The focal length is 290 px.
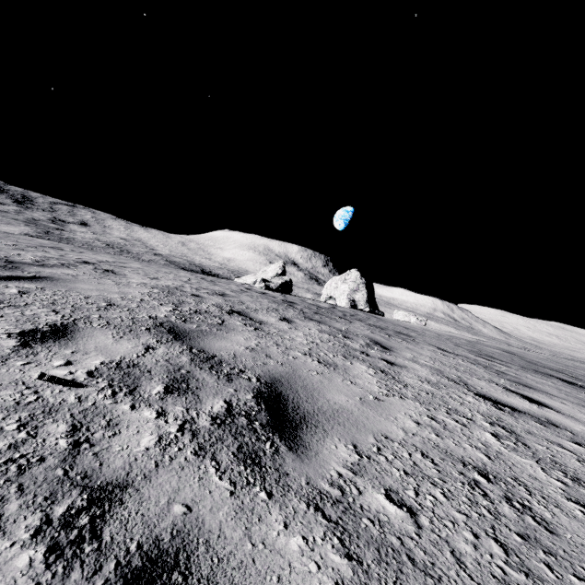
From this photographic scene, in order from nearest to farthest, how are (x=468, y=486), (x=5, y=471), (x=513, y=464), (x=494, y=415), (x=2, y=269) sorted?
1. (x=5, y=471)
2. (x=468, y=486)
3. (x=513, y=464)
4. (x=494, y=415)
5. (x=2, y=269)

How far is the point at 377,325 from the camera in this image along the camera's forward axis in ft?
33.8

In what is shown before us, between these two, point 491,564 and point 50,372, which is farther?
point 50,372

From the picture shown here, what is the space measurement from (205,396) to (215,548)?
1.09 m

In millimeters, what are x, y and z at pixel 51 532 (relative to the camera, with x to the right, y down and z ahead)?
(-749, 749, 912)

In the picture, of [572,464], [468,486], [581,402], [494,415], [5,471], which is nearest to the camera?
[5,471]

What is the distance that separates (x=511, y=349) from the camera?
16172mm

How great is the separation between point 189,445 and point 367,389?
6.66 ft

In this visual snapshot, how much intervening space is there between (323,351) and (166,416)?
2773mm

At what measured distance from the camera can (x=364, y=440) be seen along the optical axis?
6.53 feet

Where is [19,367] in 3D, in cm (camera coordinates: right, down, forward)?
(-165, 46, 179)

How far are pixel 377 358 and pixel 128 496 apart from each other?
3.91m

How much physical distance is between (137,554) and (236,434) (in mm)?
783

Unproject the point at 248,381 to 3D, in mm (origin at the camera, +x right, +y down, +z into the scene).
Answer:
(-371, 757, 2468)

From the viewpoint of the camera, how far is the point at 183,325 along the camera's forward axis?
3.68 meters

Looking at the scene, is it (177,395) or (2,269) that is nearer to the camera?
(177,395)

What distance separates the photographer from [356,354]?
4490 millimetres

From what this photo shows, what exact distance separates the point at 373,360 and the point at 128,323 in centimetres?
325

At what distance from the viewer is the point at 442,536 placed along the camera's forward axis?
1318 mm

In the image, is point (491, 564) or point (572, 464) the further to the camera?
point (572, 464)

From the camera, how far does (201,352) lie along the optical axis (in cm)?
288

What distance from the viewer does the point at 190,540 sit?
1002 millimetres

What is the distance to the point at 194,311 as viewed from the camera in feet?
15.2
